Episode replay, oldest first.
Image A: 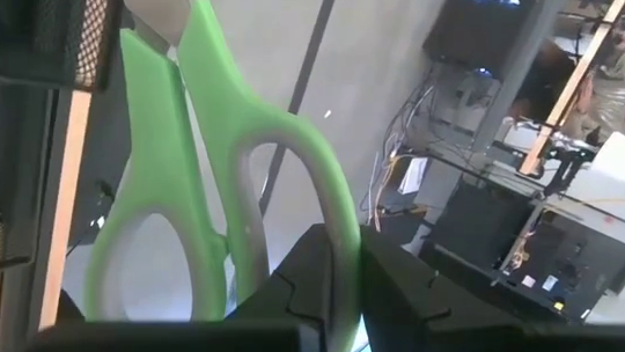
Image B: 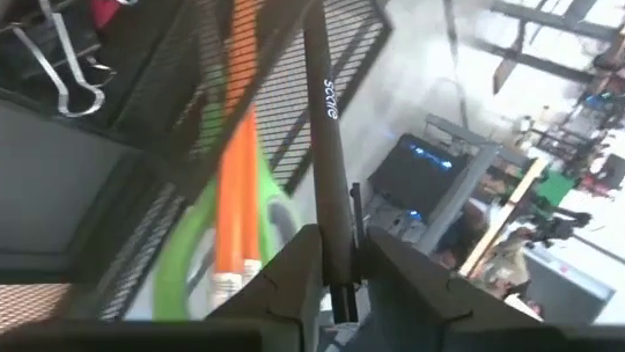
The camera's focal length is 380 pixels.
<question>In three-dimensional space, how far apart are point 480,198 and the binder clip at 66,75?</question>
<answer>279.3 cm.</answer>
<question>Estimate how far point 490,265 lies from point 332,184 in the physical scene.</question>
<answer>293.2 cm.</answer>
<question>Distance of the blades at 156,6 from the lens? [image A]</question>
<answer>9.7 cm.</answer>
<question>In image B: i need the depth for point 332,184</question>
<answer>11.3 cm.</answer>
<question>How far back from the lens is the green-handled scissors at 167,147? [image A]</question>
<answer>10.1 cm.</answer>
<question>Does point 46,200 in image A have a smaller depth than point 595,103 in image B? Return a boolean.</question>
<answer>True</answer>
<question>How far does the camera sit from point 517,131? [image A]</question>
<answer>235.9 cm.</answer>
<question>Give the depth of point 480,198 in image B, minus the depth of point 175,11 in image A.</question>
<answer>253.9 cm.</answer>
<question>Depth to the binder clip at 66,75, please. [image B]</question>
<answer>15.0 cm.</answer>
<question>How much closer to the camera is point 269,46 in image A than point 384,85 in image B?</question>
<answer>77.8 cm.</answer>
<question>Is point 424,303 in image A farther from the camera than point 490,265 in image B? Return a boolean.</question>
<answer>False</answer>
